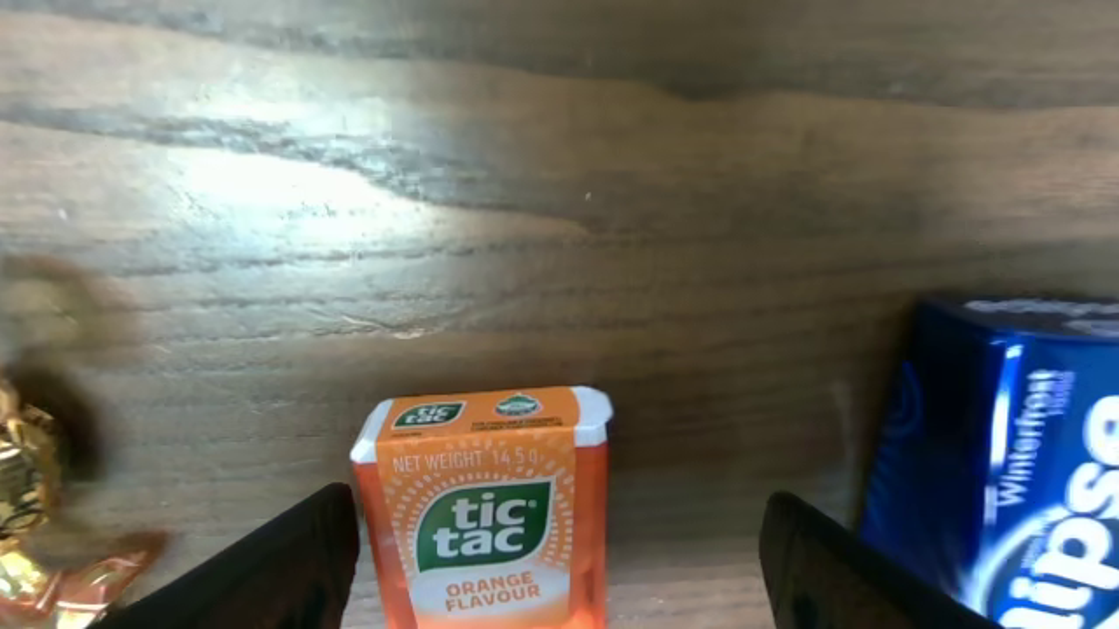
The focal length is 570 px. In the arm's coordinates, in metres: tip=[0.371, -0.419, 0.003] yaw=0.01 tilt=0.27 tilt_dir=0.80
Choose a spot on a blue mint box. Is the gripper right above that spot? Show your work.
Blue mint box: pixel (997, 456)
Going straight down, the gripper lands at: (548, 525)
Gap right in the image: about 0.062 m
Gap up in the image: about 0.019 m
Image right, in the arm's axes = (cos(yaw), sin(yaw)) = (cos(0.01), sin(0.01)) = (1.000, 0.010)
Image up, in the arm's axes = (-sin(yaw), cos(yaw)) = (-0.010, 1.000)
Move = gap right * image right + gap up * image up = 0.062 * (1.000, 0.010) + 0.019 * (-0.010, 1.000) = (0.062, 0.020) m
Target = tip + move = (0.371, -0.419) + (0.062, 0.020) = (0.433, -0.399) m
Distance to move = sqrt(0.062^2 + 0.020^2) = 0.065 m
Lined up (within 0.02 m)? 0.065 >= 0.02, so no
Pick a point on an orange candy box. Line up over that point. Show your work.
Orange candy box: pixel (481, 509)
Going straight down, the gripper lands at: (548, 525)
Gap right in the image: about -0.011 m
Gap up in the image: about 0.010 m
Image right, in the arm's axes = (cos(yaw), sin(yaw)) = (cos(0.01), sin(0.01)) = (1.000, 0.010)
Image up, in the arm's axes = (-sin(yaw), cos(yaw)) = (-0.010, 1.000)
Move = gap right * image right + gap up * image up = -0.011 * (1.000, 0.010) + 0.010 * (-0.010, 1.000) = (-0.011, 0.010) m
Target = tip + move = (0.371, -0.419) + (-0.011, 0.010) = (0.360, -0.409) m
Distance to move = sqrt((-0.011)^2 + 0.010^2) = 0.015 m
Lined up already (within 0.02 m)? 0.015 < 0.02, so yes
